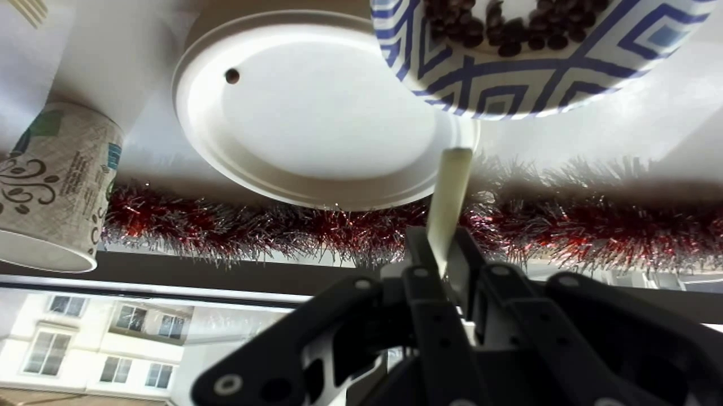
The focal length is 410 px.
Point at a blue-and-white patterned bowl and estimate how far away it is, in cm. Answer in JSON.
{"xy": [480, 85], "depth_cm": 24.7}
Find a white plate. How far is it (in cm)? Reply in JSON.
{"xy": [317, 133], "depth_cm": 33.6}
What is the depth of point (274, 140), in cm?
34.8
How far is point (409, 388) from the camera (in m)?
0.08
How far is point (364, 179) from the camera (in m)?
0.39
